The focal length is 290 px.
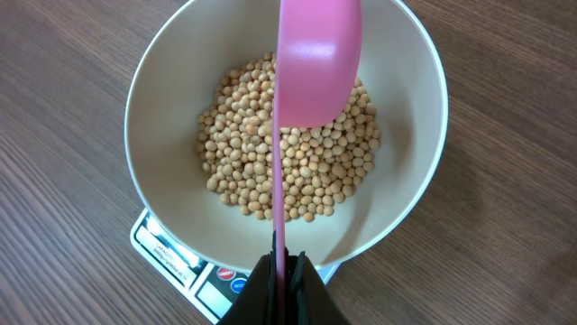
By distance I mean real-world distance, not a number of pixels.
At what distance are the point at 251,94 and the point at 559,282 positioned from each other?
0.243 m

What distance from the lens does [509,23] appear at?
0.237m

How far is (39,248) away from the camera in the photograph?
0.275 metres

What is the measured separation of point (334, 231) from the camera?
0.169m

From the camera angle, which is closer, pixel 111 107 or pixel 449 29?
pixel 449 29

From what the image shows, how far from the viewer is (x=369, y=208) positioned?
0.166 metres

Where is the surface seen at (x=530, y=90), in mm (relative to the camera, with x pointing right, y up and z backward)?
(189, 55, -223)

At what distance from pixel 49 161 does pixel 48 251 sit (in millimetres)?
89

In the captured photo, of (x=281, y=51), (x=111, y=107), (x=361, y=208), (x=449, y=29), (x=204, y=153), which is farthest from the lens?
(x=111, y=107)

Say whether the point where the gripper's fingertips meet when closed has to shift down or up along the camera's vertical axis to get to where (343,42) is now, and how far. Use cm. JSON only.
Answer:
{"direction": "up", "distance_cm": 8.0}

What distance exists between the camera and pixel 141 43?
0.300 meters

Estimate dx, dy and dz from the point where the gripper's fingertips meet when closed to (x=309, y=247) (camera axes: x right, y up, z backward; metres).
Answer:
(0.013, -0.012, -0.066)

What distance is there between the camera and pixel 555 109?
0.714ft

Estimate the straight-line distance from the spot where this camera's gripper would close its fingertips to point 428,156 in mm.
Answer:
86

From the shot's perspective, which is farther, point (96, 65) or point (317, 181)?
point (96, 65)

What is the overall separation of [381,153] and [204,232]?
0.118 meters

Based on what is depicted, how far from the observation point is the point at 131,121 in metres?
0.164

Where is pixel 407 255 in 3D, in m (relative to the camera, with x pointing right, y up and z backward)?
(0.091, -0.069, -0.216)

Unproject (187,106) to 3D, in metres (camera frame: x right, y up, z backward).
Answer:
(-0.068, 0.038, -0.202)

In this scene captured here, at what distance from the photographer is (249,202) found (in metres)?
0.201

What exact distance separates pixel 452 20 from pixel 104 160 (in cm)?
34.0

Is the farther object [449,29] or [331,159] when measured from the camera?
[449,29]

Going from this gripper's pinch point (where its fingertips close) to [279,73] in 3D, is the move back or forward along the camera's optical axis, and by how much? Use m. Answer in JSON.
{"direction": "forward", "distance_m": 0.022}

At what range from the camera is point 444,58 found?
24.0cm

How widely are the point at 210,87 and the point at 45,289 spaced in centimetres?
24.4

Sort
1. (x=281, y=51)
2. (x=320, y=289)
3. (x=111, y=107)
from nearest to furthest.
(x=320, y=289)
(x=281, y=51)
(x=111, y=107)

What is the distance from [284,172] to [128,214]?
0.540 feet
